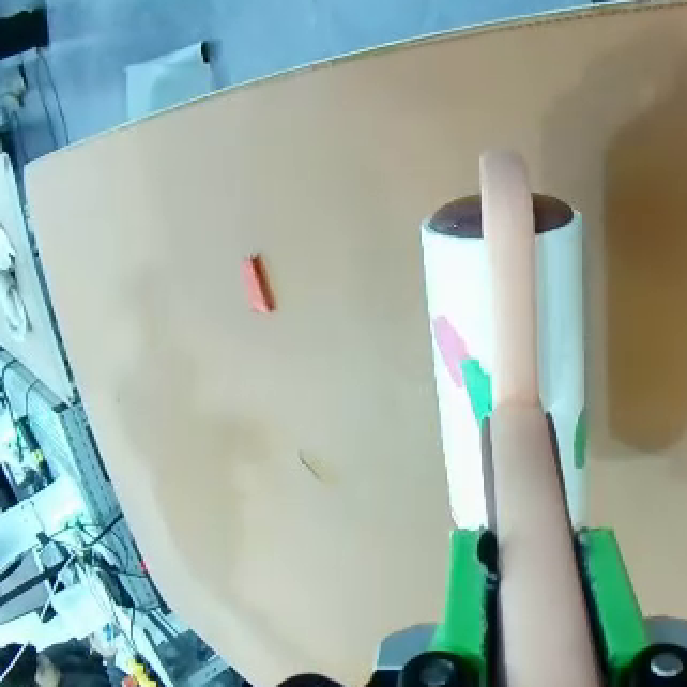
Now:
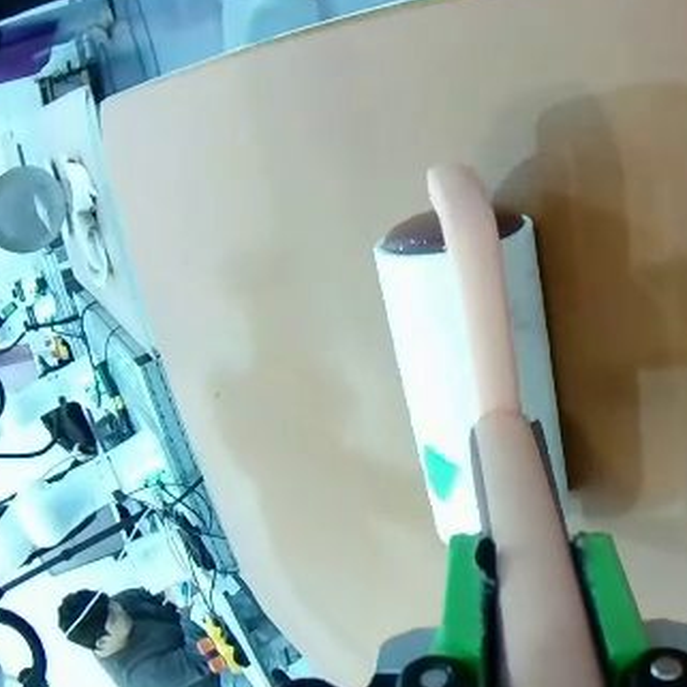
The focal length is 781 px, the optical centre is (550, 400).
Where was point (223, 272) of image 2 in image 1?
[122, 292]
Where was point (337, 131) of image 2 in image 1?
[189, 176]
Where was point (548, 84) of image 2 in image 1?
[289, 136]
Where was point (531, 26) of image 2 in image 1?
[279, 103]
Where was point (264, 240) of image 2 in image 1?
[148, 261]
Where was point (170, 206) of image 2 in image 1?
[81, 245]
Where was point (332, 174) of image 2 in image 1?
[188, 205]
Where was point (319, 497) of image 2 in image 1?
[197, 464]
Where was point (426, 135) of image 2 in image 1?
[236, 174]
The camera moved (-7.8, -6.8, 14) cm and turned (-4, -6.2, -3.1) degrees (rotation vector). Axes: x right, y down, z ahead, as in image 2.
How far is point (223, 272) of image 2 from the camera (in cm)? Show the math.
In image 1: (122, 292)
Lens distortion: too large to triangulate
Depth ≈ 47.1 cm
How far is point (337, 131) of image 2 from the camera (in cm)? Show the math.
In image 1: (189, 176)
Lens distortion: too large to triangulate
Depth ≈ 29.2 cm
